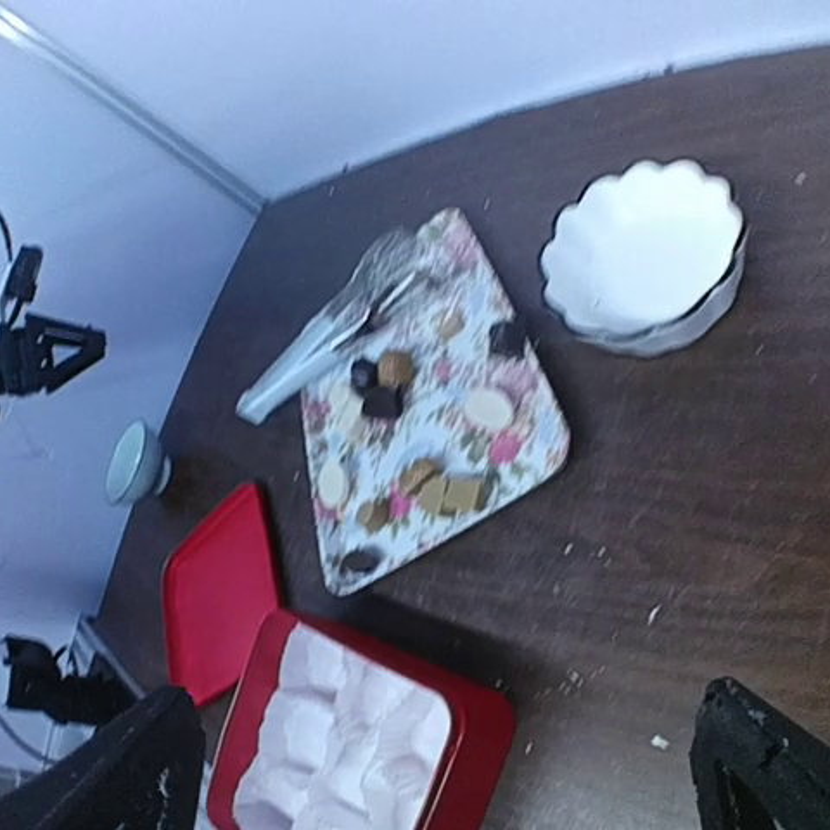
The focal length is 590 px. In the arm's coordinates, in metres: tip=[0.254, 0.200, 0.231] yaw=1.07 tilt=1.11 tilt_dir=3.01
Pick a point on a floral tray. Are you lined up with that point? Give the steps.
Floral tray: at (446, 336)
Where the gripper would land if lowered vertically: (715, 715)
Gap right in the image ≈ -0.144 m
Gap up in the image ≈ 0.299 m
Image right, in the arm's axes = (cos(yaw), sin(yaw)) = (cos(1.07), sin(1.07)) = (0.480, 0.877)
Image up, in the arm's axes = (-sin(yaw), cos(yaw)) = (-0.877, 0.480)
Move = gap right · image right + gap up · image up = -0.144 · (0.480, 0.877) + 0.299 · (-0.877, 0.480) = (-0.331, 0.017) m
Goal = tip + move = (0.254, 0.200) + (-0.331, 0.017) = (-0.077, 0.217) m
Distance to move = √((-0.331)² + 0.017²) = 0.331 m
Lined up (within 0.02 m)? 0.331 ≥ 0.02, so no
